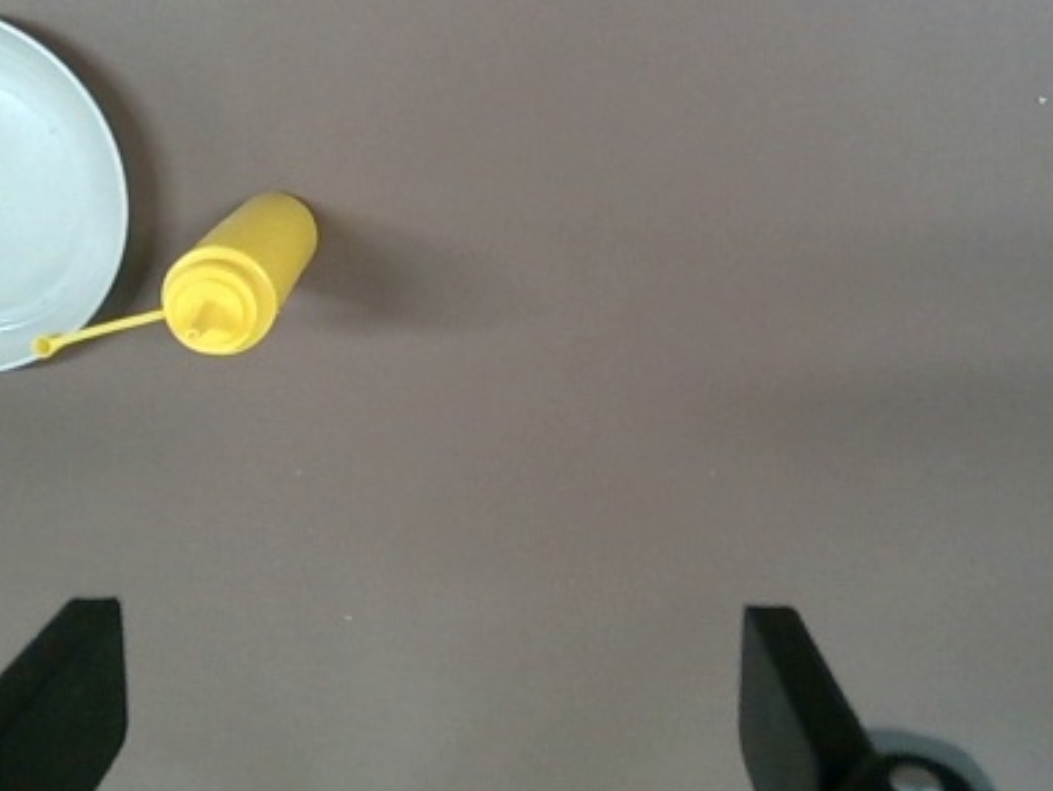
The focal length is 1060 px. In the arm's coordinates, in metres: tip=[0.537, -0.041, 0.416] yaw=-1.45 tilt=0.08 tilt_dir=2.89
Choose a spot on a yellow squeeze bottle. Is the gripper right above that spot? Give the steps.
Yellow squeeze bottle: at (222, 295)
Going straight down, the gripper lands at: (505, 210)
Gap right in the image ≈ -0.111 m
Gap up in the image ≈ -0.011 m
Image right, in the arm's axes = (cos(yaw), sin(yaw)) = (cos(-1.45), sin(-1.45)) = (0.121, -0.993)
Image up, in the arm's axes = (-sin(yaw), cos(yaw)) = (0.993, 0.121)
Move = gap right · image right + gap up · image up = -0.111 · (0.121, -0.993) + (-0.011) · (0.993, 0.121) = (-0.024, 0.109) m
New position = tip + move = (0.537, -0.041) + (-0.024, 0.109) = (0.513, 0.068) m
Length of the move = √((-0.024)² + 0.109²) = 0.112 m
Lined up (within 0.02 m)? 0.112 ≥ 0.02, so no
